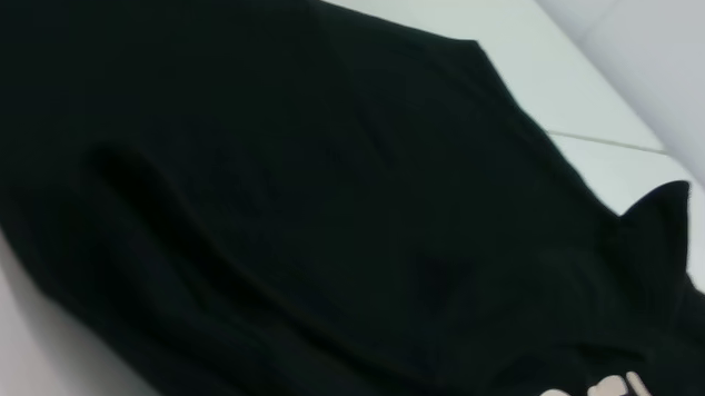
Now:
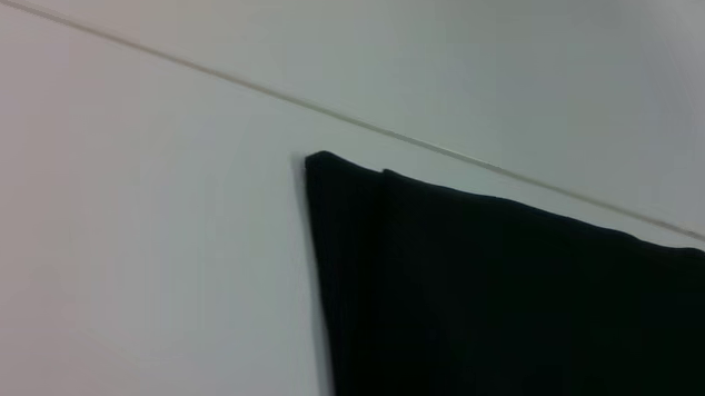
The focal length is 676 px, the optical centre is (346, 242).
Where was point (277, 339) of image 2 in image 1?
out of view
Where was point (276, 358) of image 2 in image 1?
out of view
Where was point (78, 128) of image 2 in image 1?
out of view
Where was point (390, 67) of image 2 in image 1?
out of view
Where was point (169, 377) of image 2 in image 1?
out of view
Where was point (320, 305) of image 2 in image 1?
out of view
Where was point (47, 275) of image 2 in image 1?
out of view
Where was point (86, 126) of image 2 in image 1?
out of view
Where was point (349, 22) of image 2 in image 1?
out of view
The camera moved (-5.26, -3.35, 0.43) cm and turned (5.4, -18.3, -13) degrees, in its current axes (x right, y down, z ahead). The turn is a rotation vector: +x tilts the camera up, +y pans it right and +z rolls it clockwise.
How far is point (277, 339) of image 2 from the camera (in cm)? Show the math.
Same point in image 1: out of view, so can't triangulate
Depth ≈ 24.3 cm
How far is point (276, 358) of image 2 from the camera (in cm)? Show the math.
Same point in image 1: out of view, so can't triangulate
Depth ≈ 23.8 cm
